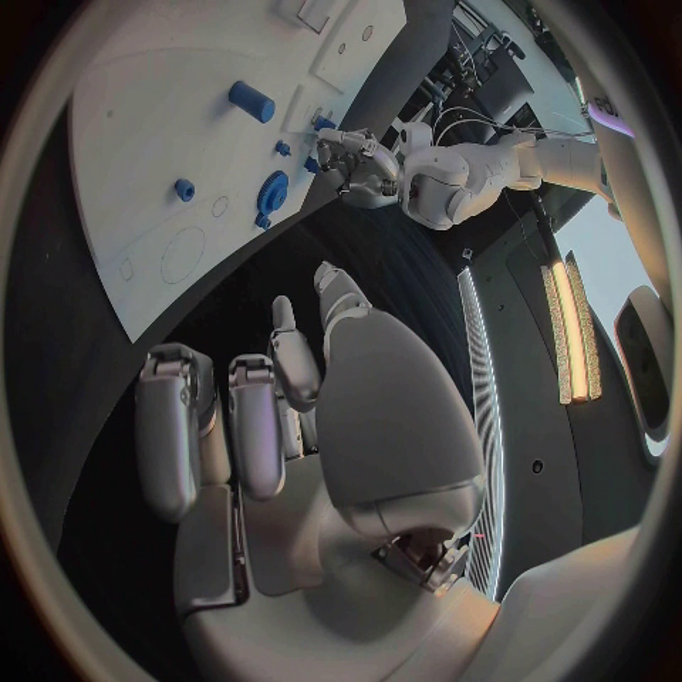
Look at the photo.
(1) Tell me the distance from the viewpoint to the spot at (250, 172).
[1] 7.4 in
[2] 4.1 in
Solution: 1
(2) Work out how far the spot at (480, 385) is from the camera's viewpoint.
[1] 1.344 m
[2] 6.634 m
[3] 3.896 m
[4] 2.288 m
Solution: 1
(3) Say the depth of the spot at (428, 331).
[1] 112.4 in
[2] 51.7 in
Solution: 2
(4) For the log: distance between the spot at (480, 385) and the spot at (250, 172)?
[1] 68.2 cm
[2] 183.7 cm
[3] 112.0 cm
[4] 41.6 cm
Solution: 2
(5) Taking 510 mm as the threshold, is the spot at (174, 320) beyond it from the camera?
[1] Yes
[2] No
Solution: 2
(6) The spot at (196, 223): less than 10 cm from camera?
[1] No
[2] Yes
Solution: 1
